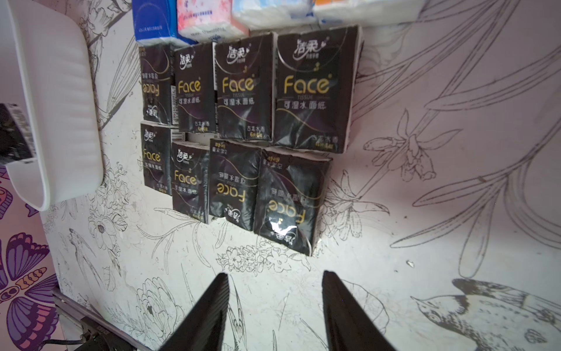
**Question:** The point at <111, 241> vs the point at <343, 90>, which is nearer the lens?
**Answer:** the point at <343, 90>

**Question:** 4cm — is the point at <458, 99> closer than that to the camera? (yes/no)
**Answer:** no

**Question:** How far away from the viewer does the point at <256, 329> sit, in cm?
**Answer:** approx. 19.9cm

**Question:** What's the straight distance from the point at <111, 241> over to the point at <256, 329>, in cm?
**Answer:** approx. 28.5cm

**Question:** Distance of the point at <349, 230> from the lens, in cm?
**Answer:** approx. 14.0cm

